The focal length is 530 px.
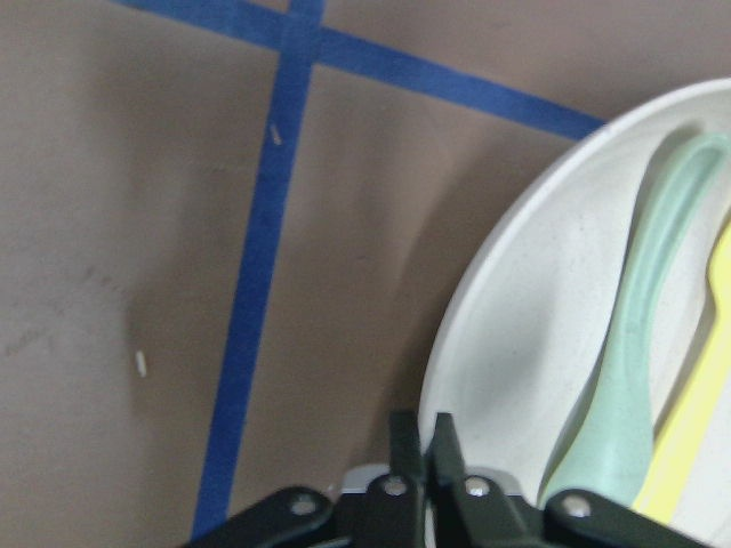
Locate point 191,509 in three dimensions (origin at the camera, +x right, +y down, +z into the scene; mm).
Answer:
(-59, 76, 171)

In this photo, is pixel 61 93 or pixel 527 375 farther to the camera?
pixel 527 375

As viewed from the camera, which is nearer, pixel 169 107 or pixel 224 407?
pixel 169 107

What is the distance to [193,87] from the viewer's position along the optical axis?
0.477 ft

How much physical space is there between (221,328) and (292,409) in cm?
3.7

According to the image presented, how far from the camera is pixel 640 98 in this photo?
0.21m

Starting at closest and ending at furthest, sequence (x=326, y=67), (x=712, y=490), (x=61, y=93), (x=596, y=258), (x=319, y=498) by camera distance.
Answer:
(x=319, y=498) → (x=61, y=93) → (x=326, y=67) → (x=596, y=258) → (x=712, y=490)

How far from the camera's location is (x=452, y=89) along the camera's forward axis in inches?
6.89

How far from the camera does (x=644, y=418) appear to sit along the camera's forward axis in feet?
0.67

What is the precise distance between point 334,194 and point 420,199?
0.03 meters

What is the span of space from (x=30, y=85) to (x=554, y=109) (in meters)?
0.16

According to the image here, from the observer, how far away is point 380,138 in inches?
6.66

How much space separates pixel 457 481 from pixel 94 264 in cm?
11.0

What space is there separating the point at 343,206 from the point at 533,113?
0.08 metres

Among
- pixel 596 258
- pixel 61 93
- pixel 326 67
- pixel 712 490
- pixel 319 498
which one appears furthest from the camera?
pixel 712 490

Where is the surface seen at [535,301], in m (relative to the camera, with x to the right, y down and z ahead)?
(0.053, 0.010, 0.176)

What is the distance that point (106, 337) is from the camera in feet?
0.49

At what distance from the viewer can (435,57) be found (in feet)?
0.56

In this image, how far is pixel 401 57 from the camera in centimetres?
16.6

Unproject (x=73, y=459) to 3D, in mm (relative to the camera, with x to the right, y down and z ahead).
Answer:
(-87, 54, 154)

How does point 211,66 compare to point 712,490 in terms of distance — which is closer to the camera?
point 211,66

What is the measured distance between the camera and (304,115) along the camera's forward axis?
15.8cm

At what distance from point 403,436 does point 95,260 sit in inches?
3.74
